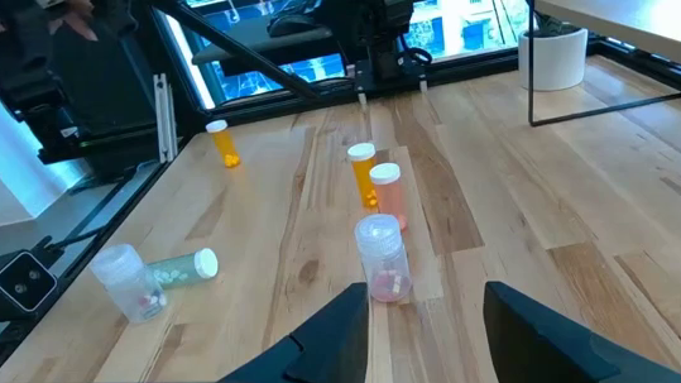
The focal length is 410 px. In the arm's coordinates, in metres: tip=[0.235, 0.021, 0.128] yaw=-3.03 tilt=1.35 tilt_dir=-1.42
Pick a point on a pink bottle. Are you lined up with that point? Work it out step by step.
Pink bottle: at (384, 175)
Spot straight below the gripper: below the image
Offset right in the image ≈ -0.033 m
Offset up in the image ≈ 0.232 m
Image right, in the arm's axes = (cos(yaw), sin(yaw)) = (cos(-3.03), sin(-3.03)) = (-0.994, -0.111)
Image up, in the arm's axes = (-sin(yaw), cos(yaw)) = (0.111, -0.994)
Move = offset right * image right + offset up * image up = -0.033 * (-0.994, -0.111) + 0.232 * (0.111, -0.994) = (0.059, -0.227) m
Target = tip + move = (0.235, 0.021) + (0.059, -0.227) = (0.294, -0.206) m
Length of the move = sqrt(0.059^2 + (-0.227)^2) = 0.235 m
Lined up (within 0.02 m)? 0.235 >= 0.02, so no
